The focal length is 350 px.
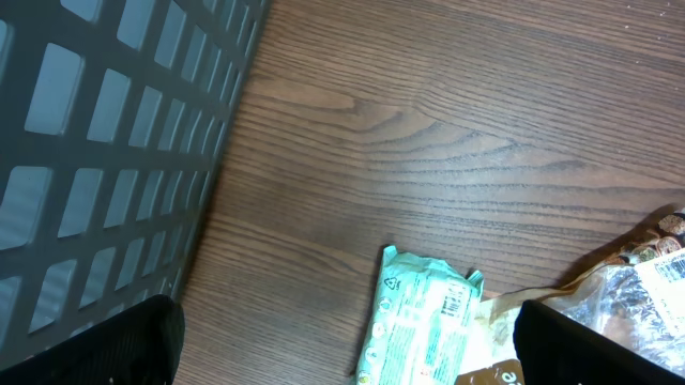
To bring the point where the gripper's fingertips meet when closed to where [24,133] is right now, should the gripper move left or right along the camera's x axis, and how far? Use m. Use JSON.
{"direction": "left", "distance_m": 0.089}

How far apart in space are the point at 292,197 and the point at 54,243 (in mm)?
176

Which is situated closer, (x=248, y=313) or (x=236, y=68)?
(x=236, y=68)

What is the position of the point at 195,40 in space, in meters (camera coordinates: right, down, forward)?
(-0.078, -0.081, 0.182)

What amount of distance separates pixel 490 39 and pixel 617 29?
95 millimetres

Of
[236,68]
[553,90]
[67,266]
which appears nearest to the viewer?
[67,266]

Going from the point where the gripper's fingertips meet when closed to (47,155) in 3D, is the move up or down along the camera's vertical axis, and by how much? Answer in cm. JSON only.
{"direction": "up", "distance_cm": 4.5}

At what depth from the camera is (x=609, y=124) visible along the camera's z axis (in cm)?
26.8

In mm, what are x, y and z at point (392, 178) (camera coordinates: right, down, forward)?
(39, -12, 280)

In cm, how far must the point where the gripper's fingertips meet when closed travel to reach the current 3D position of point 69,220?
10.6

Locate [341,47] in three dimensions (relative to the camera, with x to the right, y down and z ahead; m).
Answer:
(-0.001, -0.118, 0.281)

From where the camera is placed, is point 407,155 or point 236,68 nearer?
point 236,68

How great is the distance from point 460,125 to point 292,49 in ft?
0.49

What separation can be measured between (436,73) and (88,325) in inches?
10.77

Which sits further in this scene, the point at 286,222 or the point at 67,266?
the point at 286,222

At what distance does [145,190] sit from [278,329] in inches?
6.71

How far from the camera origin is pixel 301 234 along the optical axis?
28.7 centimetres

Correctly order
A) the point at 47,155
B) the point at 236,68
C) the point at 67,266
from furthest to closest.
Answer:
the point at 236,68
the point at 67,266
the point at 47,155

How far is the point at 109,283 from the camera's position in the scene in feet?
0.54

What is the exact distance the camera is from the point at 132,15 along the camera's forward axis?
125 millimetres

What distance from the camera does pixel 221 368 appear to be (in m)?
0.29

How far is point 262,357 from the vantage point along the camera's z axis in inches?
11.48

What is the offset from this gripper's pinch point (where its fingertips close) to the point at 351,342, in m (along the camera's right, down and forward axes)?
(0.007, 0.090, 0.191)

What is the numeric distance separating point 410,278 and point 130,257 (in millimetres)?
182

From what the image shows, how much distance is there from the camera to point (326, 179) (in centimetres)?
28.4

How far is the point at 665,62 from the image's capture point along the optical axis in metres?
0.26

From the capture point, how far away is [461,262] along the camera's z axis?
278 mm
